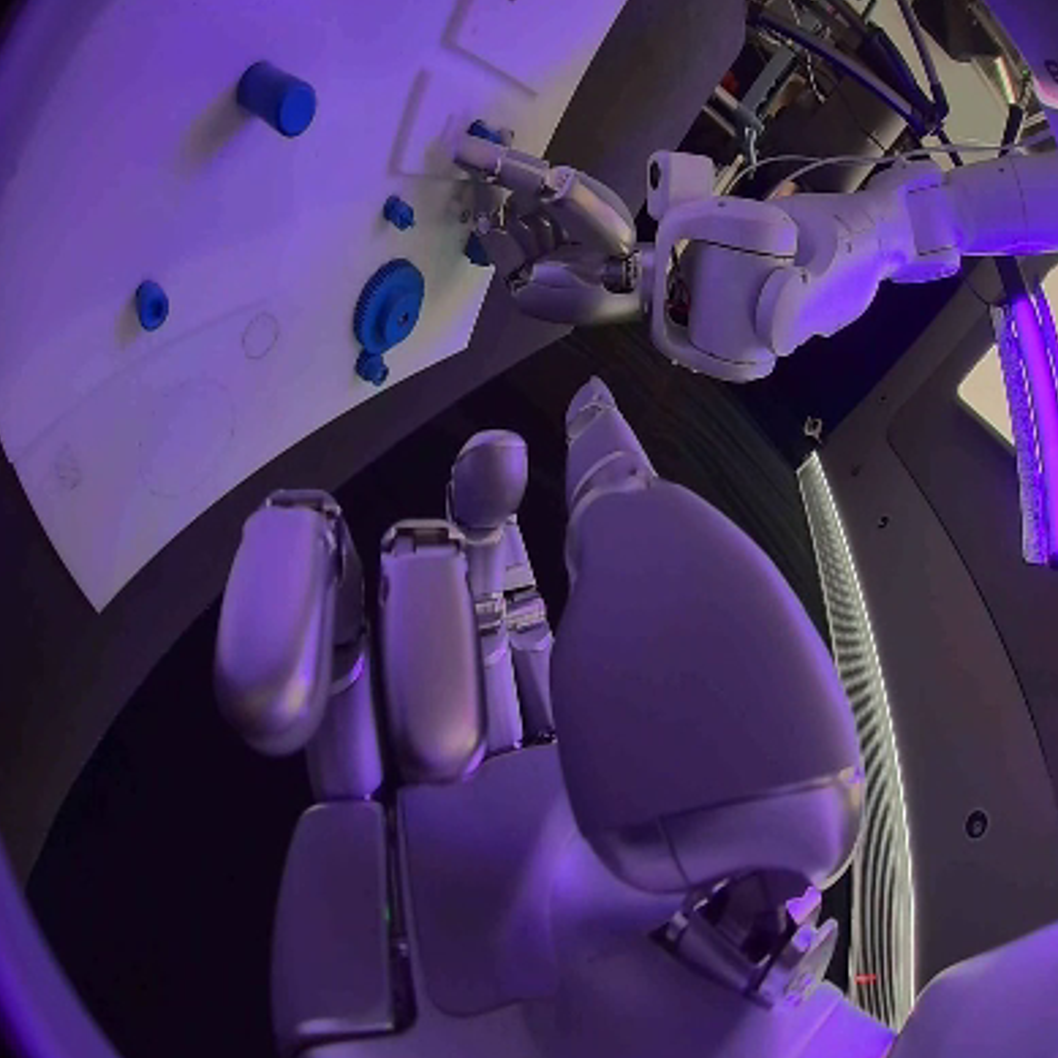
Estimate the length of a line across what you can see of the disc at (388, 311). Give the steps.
Actual size ≈ 5.0 cm
Opposite edges: (388, 262), (388, 349)
Apparent size = 349 - 262 = 87 px
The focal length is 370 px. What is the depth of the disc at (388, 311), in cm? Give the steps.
Distance from the camera = focal length · actual size / apparent size = 370 · 5.0 / 87 = 21.3 cm
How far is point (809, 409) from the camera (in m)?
2.507
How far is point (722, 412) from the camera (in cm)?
221.3
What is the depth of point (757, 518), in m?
1.755
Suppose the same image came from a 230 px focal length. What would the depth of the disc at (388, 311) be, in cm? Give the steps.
Distance from the camera = focal length · actual size / apparent size = 230 · 5.0 / 87 = 13.2 cm
